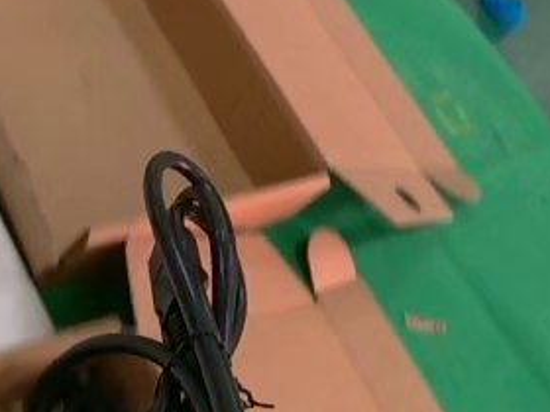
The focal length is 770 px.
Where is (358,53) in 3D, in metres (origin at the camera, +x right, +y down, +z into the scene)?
(0.069, -0.128, 0.656)

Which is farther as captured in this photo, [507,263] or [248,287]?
[507,263]

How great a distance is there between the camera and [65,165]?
16.47 inches

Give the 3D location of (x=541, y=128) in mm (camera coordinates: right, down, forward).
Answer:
(254, -75, 771)

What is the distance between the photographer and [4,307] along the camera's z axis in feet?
1.14

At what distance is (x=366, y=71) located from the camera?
25.54 inches

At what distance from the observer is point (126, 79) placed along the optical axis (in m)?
0.48

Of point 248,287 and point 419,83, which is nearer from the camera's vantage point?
point 248,287

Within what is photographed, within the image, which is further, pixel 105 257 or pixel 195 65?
pixel 195 65

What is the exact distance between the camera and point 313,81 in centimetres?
54.5

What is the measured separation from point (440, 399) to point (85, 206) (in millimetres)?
249

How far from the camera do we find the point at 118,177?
1.434 feet

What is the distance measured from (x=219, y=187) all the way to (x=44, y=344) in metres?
0.21

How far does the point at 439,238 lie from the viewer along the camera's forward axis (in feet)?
1.92

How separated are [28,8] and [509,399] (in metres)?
0.40

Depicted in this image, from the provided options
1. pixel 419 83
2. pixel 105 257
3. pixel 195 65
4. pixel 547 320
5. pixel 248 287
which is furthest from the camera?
pixel 419 83

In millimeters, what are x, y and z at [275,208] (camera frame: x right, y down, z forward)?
(0, 2, 444)

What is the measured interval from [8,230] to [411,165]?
0.33 meters

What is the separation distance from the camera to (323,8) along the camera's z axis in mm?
662

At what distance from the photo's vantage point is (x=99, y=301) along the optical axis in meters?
0.38

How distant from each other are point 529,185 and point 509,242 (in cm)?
9.0

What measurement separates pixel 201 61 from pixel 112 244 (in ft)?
0.67

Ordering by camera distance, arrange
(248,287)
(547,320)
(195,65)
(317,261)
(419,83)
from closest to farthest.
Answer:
1. (248,287)
2. (317,261)
3. (195,65)
4. (547,320)
5. (419,83)
